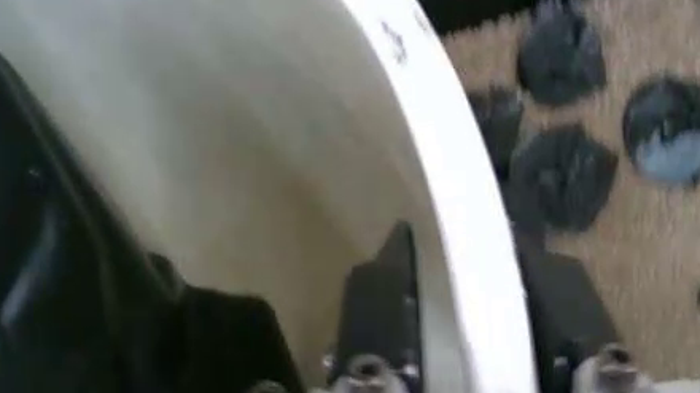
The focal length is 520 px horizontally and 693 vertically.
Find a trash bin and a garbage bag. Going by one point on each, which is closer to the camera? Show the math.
Trash bin: at (237, 67), depth ≈ 17.3 cm
Garbage bag: at (559, 62), depth ≈ 39.5 cm
Depths: 17.3 < 39.5
Answer: trash bin
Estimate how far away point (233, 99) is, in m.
0.18
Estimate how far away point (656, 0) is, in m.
0.39
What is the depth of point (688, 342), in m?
0.33
